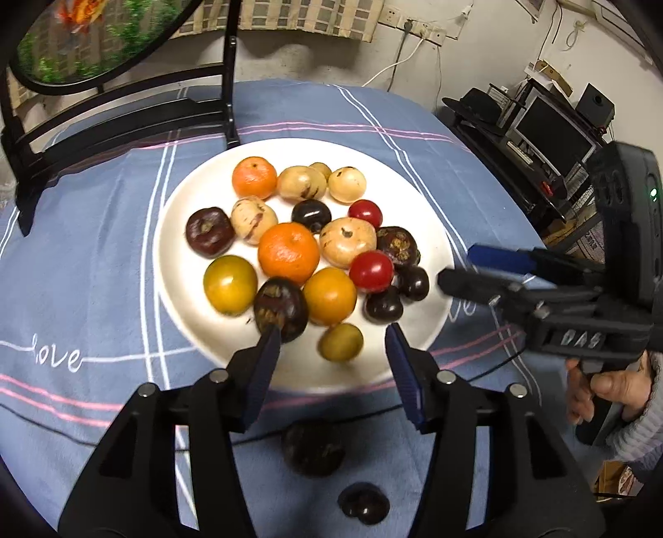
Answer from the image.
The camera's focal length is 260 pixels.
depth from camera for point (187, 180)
That's 7.7 inches.
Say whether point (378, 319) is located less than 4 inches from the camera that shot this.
no
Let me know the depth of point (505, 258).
Its depth is about 6.6 inches.
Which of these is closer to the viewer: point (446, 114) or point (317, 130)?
Point (317, 130) sits closer.
